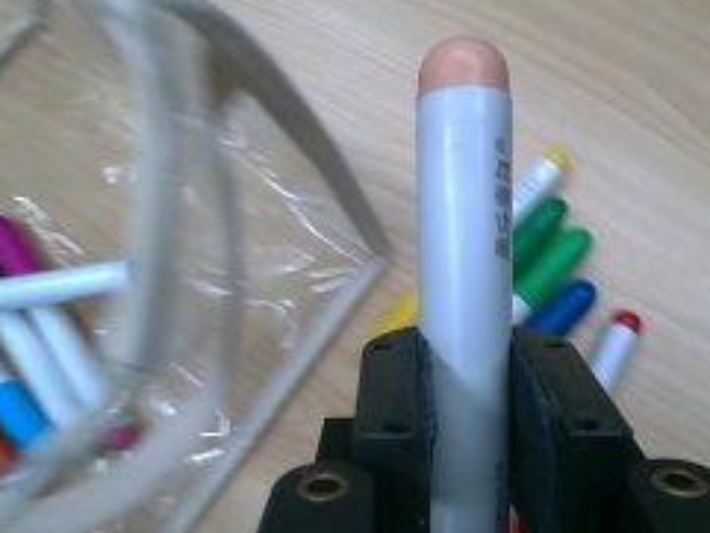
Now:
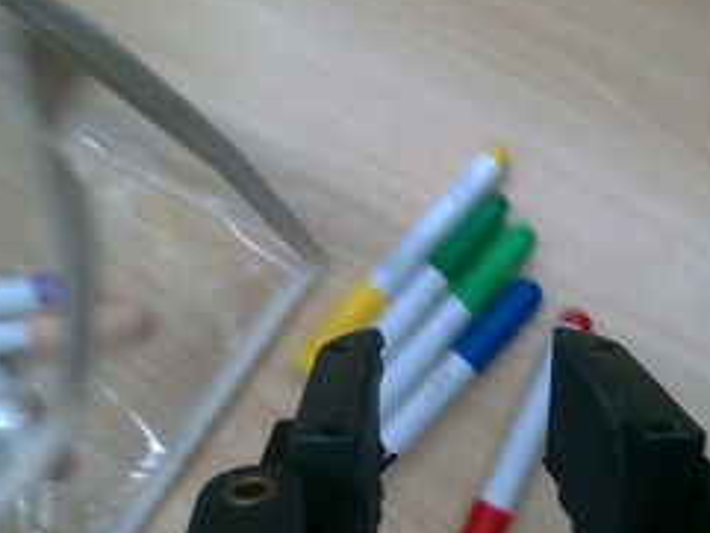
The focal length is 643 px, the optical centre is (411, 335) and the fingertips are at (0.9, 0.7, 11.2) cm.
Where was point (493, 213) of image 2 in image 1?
[553, 216]
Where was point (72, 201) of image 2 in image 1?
[231, 204]
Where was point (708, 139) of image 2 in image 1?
out of view
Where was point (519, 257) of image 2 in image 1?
[576, 259]
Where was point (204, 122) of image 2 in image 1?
[322, 129]
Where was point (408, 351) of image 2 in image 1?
[470, 344]
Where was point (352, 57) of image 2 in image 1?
[419, 59]
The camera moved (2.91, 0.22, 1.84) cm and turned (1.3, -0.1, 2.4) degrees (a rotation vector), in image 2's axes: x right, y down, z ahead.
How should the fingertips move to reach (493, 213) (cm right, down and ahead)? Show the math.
Same point in image 1: (553, 216)
Lens distortion: small
With the camera's turn undone = (553, 216) rotated by (-1.3, 0.1, -2.4) degrees = (549, 225)
Parallax in x = 549 - 493 = 56 px
Pixels from centre = 549 - 411 = 138 px
Depth = (focal length * move right - pixels from centre * move ahead) / parallax = (643 * 2.91 - 138 * 1.84) / 56 = (1871.13 - 253.92) / 56 = 1617.21 / 56 = 28.9 cm
Right of the camera = (x - centre x) * depth / focal length = (493 - 411) * 28.9 / 643 = 3.7 cm
Down from the camera = (y - centre y) * depth / focal length = (213 - 335) * 28.9 / 643 = -5.5 cm
From the fingertips = (right, down, depth) - fingertips = (3.7, -5.5, 28.9) - (0.9, 0.7, 11.2) = (2.8, -6.2, 17.7) cm
Is that point where the fingertips would close? no
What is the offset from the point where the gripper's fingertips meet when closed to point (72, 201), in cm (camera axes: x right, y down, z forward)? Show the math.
Same point in image 1: (231, 204)
Lens distortion: small
With the camera's turn undone = (231, 204) rotated by (-1.3, 0.1, -2.4) degrees = (228, 227)
Parallax in x = 228 - 72 = 156 px
Pixels from centre = 228 - 411 = -183 px
Depth = (focal length * move right - pixels from centre * move ahead) / parallax = (643 * 2.91 - (-183) * 1.84) / 156 = (1871.13 - (-336.72)) / 156 = 2207.85 / 156 = 14.2 cm
Right of the camera = (x - centre x) * depth / focal length = (72 - 411) * 14.2 / 643 = -7.5 cm
Down from the camera = (y - centre y) * depth / focal length = (201 - 335) * 14.2 / 643 = -3.0 cm
From the fingertips = (right, down, depth) - fingertips = (-7.5, -3.0, 14.2) - (0.9, 0.7, 11.2) = (-8.4, -3.7, 3.0) cm
Is that point where the fingertips would close? no
